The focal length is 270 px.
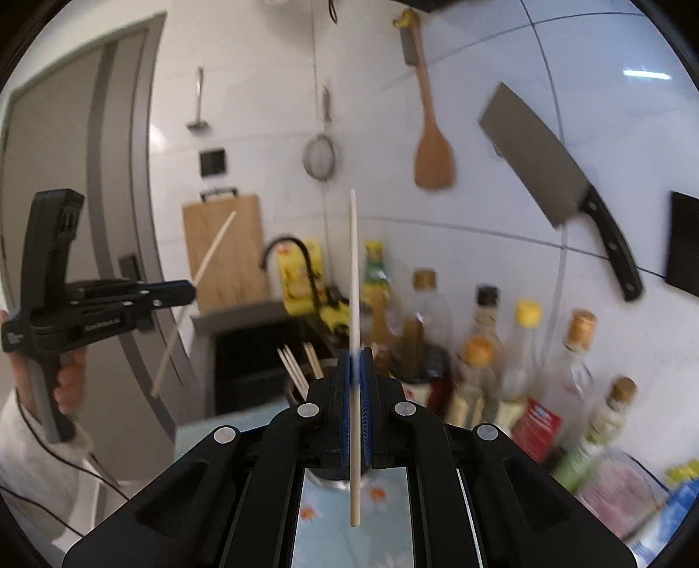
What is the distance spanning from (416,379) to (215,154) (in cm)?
84.5

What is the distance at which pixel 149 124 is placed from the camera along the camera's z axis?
22.64 inches

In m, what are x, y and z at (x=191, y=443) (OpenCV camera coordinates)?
(-0.284, 0.274, 0.365)

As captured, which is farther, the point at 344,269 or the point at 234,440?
the point at 344,269

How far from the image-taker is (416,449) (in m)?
0.062

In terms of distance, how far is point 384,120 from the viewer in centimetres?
48.4

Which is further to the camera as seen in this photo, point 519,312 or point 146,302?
point 519,312

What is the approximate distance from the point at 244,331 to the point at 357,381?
2.635ft

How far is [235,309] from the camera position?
34.15 inches

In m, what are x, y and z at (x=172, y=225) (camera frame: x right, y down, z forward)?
(-0.570, -0.212, 0.719)

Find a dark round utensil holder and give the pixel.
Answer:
[302, 395]

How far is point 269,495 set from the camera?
47 mm

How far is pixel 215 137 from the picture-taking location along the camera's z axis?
2.278 ft

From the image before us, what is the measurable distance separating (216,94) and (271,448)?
100.1 cm

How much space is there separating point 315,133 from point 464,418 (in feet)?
3.047

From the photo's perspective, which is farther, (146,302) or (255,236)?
(255,236)

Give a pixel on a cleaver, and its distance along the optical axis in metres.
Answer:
(555, 184), 0.214 metres

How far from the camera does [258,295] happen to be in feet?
2.897

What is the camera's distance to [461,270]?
1.324ft
